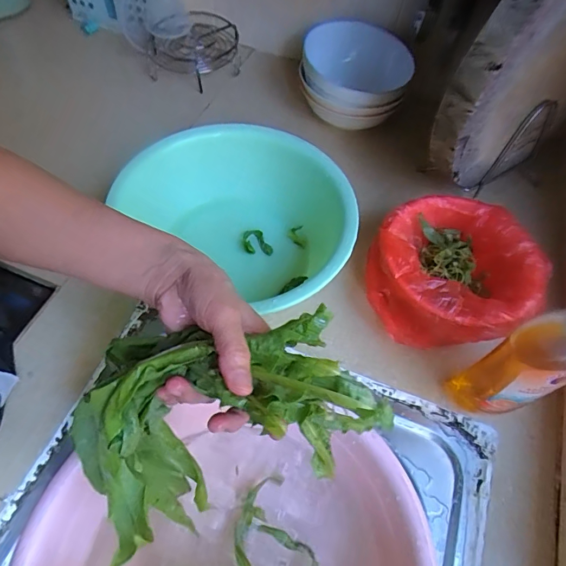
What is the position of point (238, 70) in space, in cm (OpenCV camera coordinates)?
(-7.9, -37.9, 74.2)

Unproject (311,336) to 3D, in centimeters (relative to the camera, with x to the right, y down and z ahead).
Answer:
(1.9, 3.5, 27.5)

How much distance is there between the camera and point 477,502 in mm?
408

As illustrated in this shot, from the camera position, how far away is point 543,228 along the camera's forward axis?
643 mm

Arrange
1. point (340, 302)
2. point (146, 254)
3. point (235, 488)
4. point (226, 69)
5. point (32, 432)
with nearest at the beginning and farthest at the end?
1. point (146, 254)
2. point (32, 432)
3. point (235, 488)
4. point (340, 302)
5. point (226, 69)

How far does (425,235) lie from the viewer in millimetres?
522

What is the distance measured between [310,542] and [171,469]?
18.9cm

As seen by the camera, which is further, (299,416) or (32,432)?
(32,432)

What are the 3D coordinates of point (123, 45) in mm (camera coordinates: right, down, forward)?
(-300, -448, 786)

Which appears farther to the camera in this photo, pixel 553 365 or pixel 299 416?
pixel 553 365

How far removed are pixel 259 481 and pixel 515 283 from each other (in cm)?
37.3

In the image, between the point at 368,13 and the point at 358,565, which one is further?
the point at 368,13

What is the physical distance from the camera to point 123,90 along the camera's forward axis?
0.846 metres

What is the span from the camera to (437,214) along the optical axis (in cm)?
53.1

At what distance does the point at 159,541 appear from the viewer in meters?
0.440

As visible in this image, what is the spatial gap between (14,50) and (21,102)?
10.6cm

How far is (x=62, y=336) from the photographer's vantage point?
47.1 centimetres

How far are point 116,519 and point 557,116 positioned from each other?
0.668m

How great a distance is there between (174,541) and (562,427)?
42.9cm

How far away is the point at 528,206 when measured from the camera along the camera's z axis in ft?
2.207

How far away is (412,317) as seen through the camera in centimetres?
45.2

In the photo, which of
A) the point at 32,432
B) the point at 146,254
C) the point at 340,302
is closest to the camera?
the point at 146,254

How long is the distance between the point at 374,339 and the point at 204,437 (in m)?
0.237
